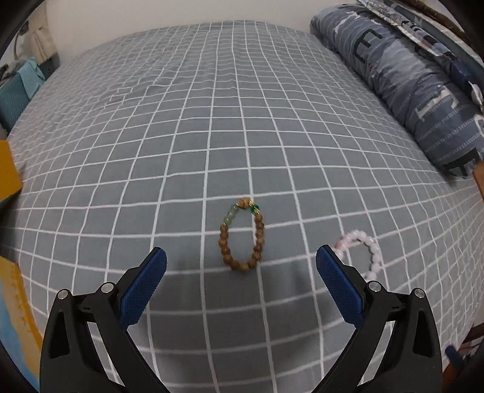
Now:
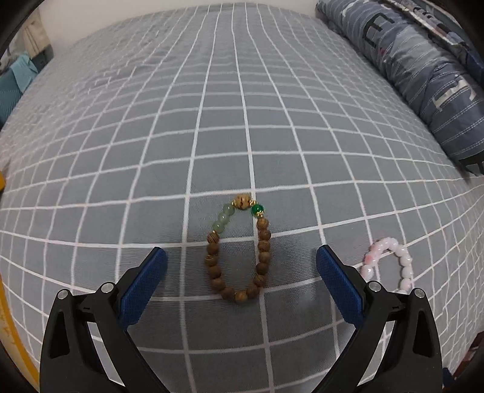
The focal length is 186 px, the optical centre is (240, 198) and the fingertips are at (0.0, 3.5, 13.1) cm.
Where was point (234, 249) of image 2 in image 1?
[238, 236]
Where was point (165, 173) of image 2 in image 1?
[185, 182]
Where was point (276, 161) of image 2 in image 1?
[269, 174]
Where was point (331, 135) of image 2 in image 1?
[314, 152]
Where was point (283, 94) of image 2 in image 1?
[276, 117]
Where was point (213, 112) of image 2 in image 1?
[220, 135]
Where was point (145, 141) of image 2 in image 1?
[167, 157]
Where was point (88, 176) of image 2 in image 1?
[117, 183]
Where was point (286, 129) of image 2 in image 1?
[277, 148]
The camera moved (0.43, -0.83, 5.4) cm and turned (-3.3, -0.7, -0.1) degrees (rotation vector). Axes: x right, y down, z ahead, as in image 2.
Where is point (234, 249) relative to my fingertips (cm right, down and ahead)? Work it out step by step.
In image 1: (238, 236)
Lens distortion: small
Corrected for the turn = (238, 236) rotated by (3.3, 0.7, 0.1) degrees = (240, 225)
Disparity in y = 225 - 249 = -24 px
Pixels from centre = 225 - 198 = 27 px
Depth = (focal length * move down - pixels from centre * move ahead) / disparity = (186 * (-0.83) - 27 * 5.4) / (-24) = (-154.38 - 145.8) / (-24) = -300.18 / (-24) = 12.5 cm
Right of the camera = (x - centre x) * depth / focal length = (234 - 240) * 12.5 / 186 = -0.4 cm
Down from the camera = (y - centre y) * depth / focal length = (249 - 198) * 12.5 / 186 = 3.4 cm
From the fingertips = (right, down, depth) - fingertips = (-0.4, 3.4, 12.5) - (0.0, 3.5, 13.1) = (-0.4, -0.1, -0.6) cm
Is that point where the fingertips would close? yes
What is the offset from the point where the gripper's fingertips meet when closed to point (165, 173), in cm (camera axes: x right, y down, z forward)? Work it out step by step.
In image 1: (185, 182)
Lens distortion: too large to triangulate
Estimated depth: about 14.4 cm
Right of the camera: about -6.2 cm
Down from the camera: about -2.1 cm
From the fingertips = (right, down, depth) - fingertips = (-6.2, -2.1, 14.4) - (0.0, 3.5, 13.1) = (-6.2, -5.6, 1.3) cm
Is that point where the fingertips would close? no
